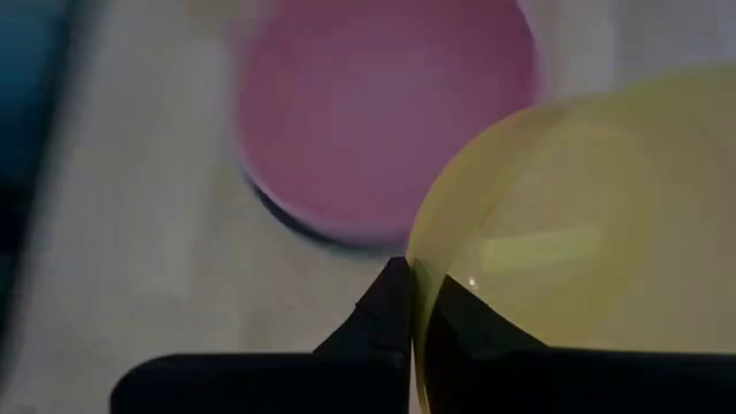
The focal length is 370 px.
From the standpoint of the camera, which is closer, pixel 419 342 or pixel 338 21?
pixel 419 342

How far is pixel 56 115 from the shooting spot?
0.28m

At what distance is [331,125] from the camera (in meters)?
0.27

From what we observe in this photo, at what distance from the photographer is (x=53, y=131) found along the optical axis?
282 millimetres

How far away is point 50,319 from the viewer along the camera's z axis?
25.7 cm

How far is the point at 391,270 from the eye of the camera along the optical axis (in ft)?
0.30

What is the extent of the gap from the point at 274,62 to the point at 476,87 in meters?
0.15

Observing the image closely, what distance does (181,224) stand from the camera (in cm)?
26.9

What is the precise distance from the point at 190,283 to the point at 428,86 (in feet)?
0.74

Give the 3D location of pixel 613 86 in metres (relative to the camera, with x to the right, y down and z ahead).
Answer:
(0.189, -0.095, 0.288)

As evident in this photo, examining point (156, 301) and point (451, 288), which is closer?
point (451, 288)

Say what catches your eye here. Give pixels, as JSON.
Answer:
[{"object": "yellow bowl", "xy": [564, 219]}]

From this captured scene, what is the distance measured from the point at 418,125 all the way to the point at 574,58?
0.458ft

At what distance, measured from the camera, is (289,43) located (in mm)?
279

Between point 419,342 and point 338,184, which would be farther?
point 338,184

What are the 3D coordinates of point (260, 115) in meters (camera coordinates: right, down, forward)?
(-0.079, -0.067, 0.265)

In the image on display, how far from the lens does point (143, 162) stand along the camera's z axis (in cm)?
27.8

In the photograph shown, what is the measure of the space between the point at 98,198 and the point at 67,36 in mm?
140
